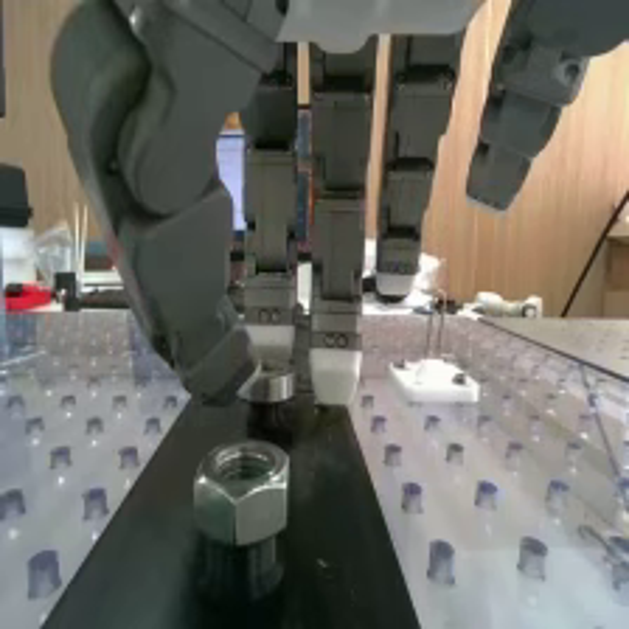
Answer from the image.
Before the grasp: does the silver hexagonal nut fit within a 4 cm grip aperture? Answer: yes
